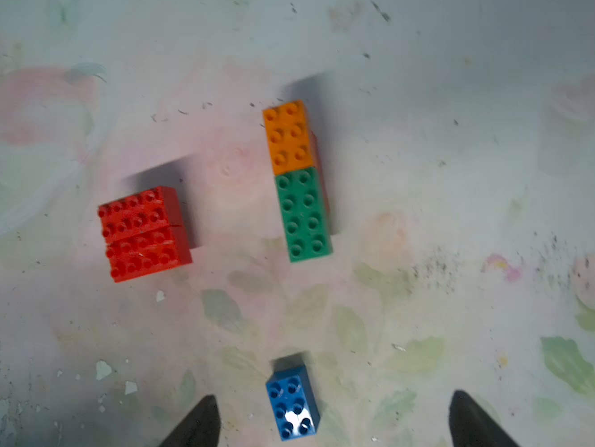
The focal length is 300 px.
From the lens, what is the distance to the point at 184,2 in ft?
1.011

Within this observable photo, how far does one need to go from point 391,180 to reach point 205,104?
0.617 ft

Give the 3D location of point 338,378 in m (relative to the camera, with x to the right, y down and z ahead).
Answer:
(0.037, 0.128, 0.262)

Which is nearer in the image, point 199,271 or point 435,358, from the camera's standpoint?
point 435,358

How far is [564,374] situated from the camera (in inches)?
8.36

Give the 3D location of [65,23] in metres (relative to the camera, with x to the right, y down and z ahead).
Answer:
(-0.240, -0.194, 0.348)

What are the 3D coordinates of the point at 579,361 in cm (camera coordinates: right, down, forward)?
(21.8, 9.9, 21.0)

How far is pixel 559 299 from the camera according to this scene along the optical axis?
214 mm

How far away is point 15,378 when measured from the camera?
1.187 feet

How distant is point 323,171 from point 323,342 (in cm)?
14.1

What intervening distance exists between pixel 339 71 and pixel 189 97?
0.478 ft

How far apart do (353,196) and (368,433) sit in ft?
0.632

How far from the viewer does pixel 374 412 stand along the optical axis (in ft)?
0.828

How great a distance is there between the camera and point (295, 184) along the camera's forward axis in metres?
0.233

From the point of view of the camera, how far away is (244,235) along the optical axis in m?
0.288

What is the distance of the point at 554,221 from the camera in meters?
0.217

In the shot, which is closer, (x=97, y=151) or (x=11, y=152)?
(x=97, y=151)

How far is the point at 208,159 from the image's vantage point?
29.9 cm

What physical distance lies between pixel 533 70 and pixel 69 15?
447 millimetres

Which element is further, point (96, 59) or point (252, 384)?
point (96, 59)

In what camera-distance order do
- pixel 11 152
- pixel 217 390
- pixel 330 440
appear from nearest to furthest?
1. pixel 330 440
2. pixel 217 390
3. pixel 11 152

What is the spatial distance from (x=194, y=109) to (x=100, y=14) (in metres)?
0.142

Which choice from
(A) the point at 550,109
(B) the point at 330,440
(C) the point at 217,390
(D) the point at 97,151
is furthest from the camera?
(D) the point at 97,151
